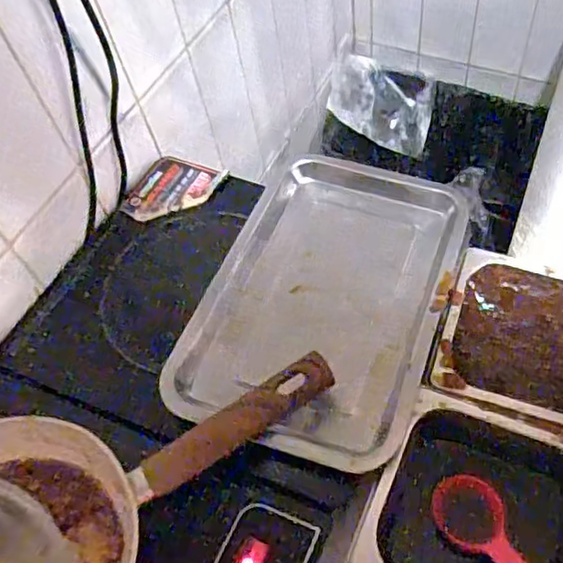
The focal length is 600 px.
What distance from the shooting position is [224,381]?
21.54 inches

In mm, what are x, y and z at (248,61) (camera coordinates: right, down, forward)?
(-45, -319, 874)

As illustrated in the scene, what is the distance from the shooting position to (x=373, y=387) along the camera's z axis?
0.529 meters

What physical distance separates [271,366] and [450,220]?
23.0 centimetres

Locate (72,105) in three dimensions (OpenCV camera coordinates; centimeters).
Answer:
(-18.9, -16.5, 59.1)

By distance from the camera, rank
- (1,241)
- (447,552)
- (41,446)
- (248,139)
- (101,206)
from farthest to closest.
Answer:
(248,139) → (101,206) → (1,241) → (41,446) → (447,552)

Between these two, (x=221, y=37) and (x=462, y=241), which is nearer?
(x=462, y=241)

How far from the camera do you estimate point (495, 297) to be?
0.557m

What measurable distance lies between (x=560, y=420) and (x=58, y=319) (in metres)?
0.473

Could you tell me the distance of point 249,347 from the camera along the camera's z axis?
0.564m

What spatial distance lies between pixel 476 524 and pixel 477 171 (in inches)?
25.28

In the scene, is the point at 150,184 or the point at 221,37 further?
the point at 221,37

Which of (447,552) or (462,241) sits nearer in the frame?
(447,552)

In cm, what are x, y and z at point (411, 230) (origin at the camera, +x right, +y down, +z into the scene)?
(13.7, -5.3, 61.4)

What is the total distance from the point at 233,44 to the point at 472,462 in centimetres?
61.8

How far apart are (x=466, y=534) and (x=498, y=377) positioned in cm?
13.2

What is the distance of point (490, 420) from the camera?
1.618 ft

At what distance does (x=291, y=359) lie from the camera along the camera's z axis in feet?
1.831

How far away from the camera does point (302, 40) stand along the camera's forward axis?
101.9 centimetres

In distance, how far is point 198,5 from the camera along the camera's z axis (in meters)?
0.707

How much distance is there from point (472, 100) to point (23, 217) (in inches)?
35.10

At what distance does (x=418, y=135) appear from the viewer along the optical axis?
3.952ft

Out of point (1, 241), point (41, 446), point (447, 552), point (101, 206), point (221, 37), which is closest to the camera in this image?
point (447, 552)
